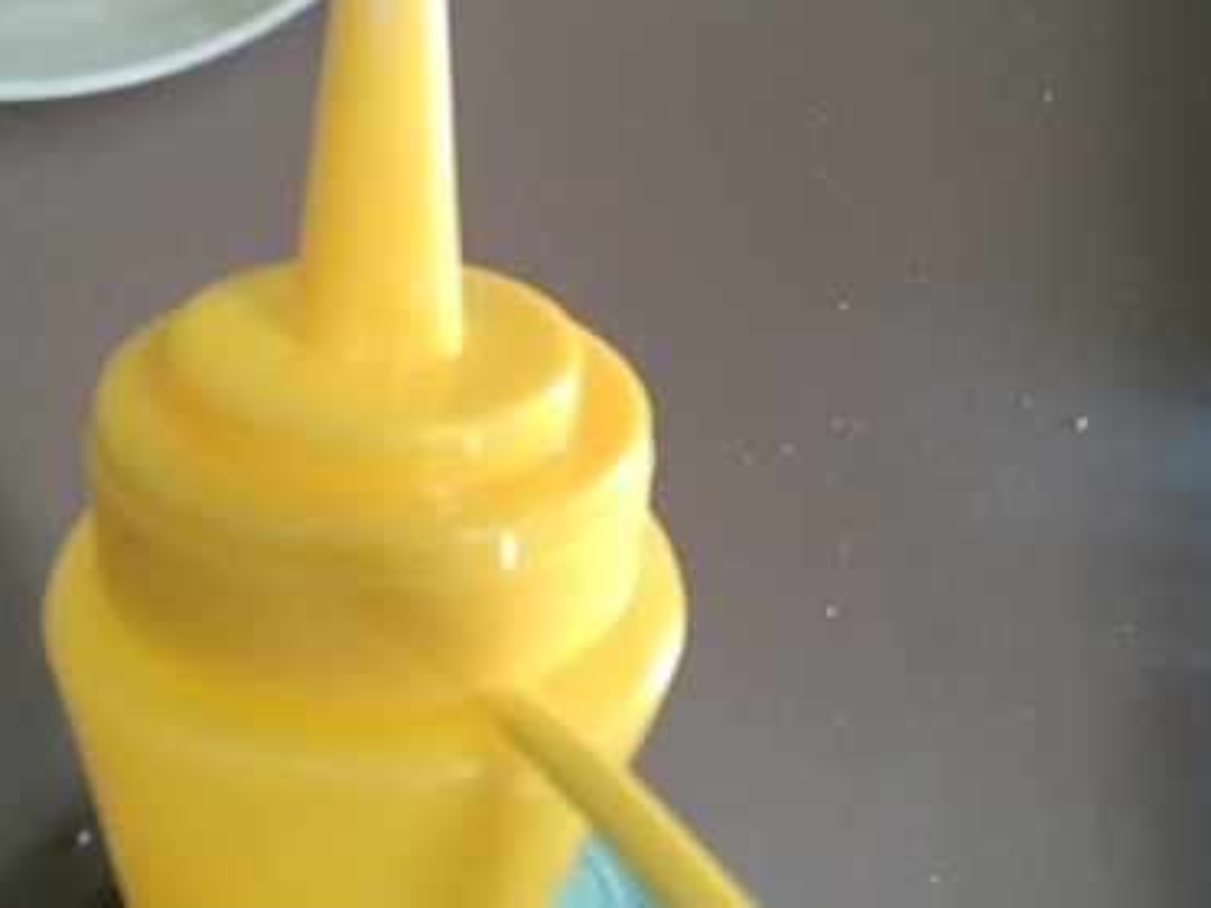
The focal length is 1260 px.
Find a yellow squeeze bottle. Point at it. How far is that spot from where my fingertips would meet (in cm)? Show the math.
Where the fingertips would meet: pixel (387, 902), depth ≈ 16.4 cm
Yellow squeeze bottle: pixel (372, 463), depth ≈ 7.2 cm
Ahead = object depth - fingertip depth = 7.2 - 16.4 = -9.2 cm
Right of the fingertips ≈ 0.5 cm
Down from the fingertips ≈ -5.9 cm
Total distance = √(ahead² + right² + down²) = √((-9.2)² + 0.5² + (-5.9)²) = 10.9 cm
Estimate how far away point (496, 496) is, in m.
0.073
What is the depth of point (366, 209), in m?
0.074
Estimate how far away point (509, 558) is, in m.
0.072
